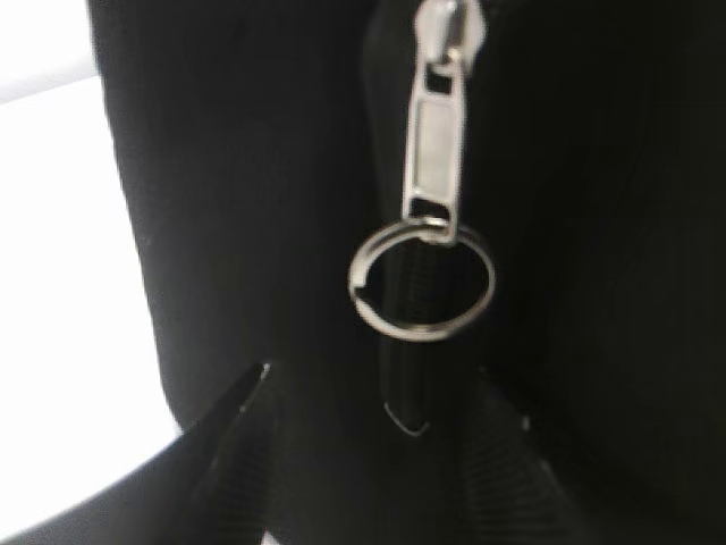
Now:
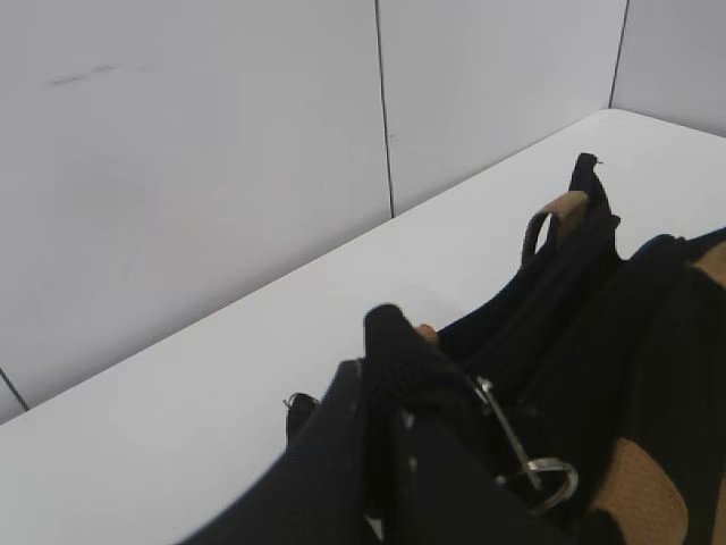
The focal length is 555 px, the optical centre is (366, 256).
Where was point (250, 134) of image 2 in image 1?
out of view
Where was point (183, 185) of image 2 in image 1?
out of view
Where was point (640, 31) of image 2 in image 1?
out of view
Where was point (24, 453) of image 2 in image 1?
out of view
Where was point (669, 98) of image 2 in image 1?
out of view
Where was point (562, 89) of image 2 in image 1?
out of view
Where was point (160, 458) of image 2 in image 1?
out of view
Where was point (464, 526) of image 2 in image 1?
on the gripper
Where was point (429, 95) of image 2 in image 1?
out of view
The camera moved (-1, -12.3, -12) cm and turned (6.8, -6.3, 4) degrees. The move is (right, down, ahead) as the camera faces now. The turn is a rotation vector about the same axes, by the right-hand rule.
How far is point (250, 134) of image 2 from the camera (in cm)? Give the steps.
Same point in image 1: out of view, so can't triangulate
Estimated depth ~ 47.7 cm
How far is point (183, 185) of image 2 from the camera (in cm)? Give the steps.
Same point in image 1: out of view, so can't triangulate
Estimated depth ~ 46.2 cm
